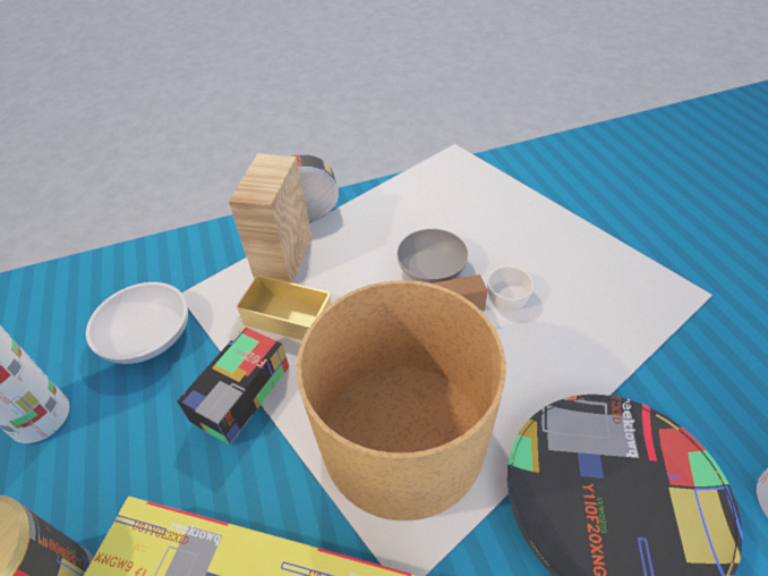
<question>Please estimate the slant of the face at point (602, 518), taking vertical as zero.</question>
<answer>90 degrees</answer>
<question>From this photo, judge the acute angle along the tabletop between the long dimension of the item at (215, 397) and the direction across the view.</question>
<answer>61 degrees</answer>
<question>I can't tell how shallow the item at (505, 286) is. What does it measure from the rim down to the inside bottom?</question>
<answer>2 cm</answer>
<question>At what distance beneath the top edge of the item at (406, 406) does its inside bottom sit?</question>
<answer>12 cm</answer>
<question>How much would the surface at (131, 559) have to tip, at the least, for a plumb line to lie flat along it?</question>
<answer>90 degrees</answer>
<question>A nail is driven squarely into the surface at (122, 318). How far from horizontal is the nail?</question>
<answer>62 degrees</answer>
